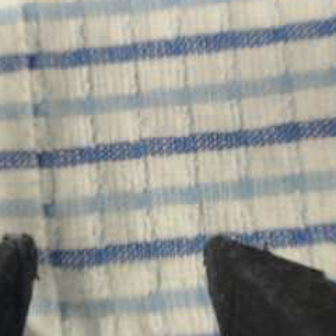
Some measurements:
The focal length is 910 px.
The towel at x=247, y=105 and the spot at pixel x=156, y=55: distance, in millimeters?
approx. 29 mm
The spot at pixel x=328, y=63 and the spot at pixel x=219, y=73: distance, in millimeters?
approx. 29 mm
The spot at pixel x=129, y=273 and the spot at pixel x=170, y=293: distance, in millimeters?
approx. 12 mm
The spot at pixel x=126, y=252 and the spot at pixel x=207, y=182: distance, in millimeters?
approx. 29 mm
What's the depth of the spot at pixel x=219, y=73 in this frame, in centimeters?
approx. 25.1 cm
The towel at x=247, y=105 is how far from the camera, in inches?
approx. 9.8 in
